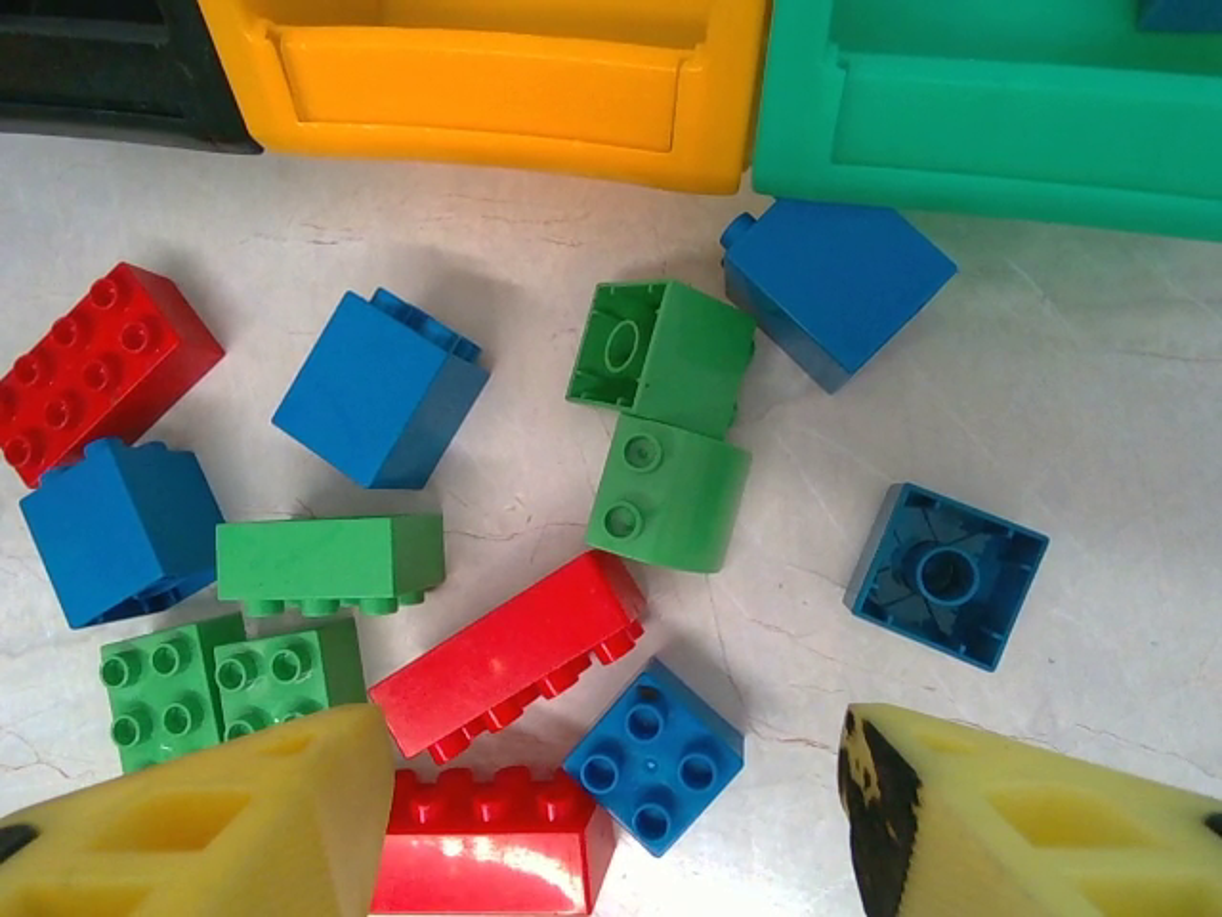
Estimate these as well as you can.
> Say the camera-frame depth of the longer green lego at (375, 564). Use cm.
The range from the camera to the longer green lego at (375, 564) is 17.9 centimeters.
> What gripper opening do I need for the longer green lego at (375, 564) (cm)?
The real width of the longer green lego at (375, 564) is roughly 2.3 centimeters.
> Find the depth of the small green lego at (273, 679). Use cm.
The range from the camera to the small green lego at (273, 679) is 19.2 centimeters.
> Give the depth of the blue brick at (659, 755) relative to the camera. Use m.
From the viewpoint of this photo, the blue brick at (659, 755) is 0.176 meters away.
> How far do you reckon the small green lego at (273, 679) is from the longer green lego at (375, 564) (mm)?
A string stretched from the small green lego at (273, 679) to the longer green lego at (375, 564) would measure 46 millimeters.
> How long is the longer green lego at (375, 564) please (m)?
The estimate for the length of the longer green lego at (375, 564) is 0.056 meters.
